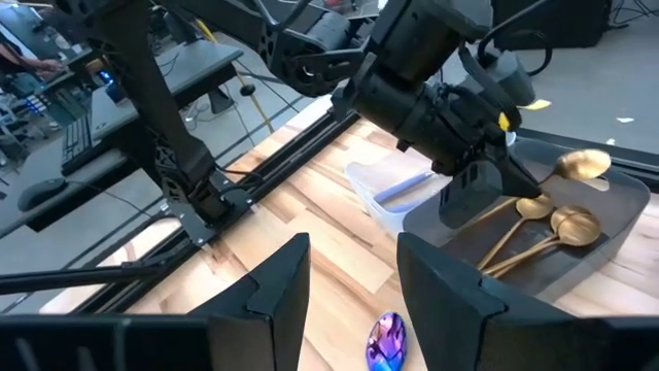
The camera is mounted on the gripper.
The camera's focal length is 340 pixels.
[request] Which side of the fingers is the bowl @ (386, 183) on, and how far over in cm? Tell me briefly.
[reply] Maybe 8.6 centimetres right.
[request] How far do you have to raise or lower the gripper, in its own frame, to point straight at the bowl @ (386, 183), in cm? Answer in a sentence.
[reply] It's 13.2 centimetres down in the gripper's frame.
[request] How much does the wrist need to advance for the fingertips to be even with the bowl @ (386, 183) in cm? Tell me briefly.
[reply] Still 41.7 centimetres.
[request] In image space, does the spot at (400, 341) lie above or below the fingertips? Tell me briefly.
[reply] In the image, the spot at (400, 341) is below the fingertips.
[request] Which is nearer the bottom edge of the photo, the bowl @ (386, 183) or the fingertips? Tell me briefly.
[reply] The fingertips are nearer the bottom of the photo than the bowl @ (386, 183).
